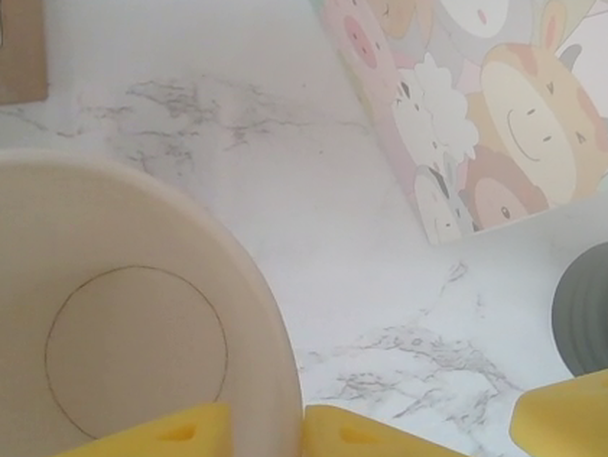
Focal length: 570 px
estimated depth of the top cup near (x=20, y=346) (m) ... 0.15
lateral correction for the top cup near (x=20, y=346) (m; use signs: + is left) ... +0.07
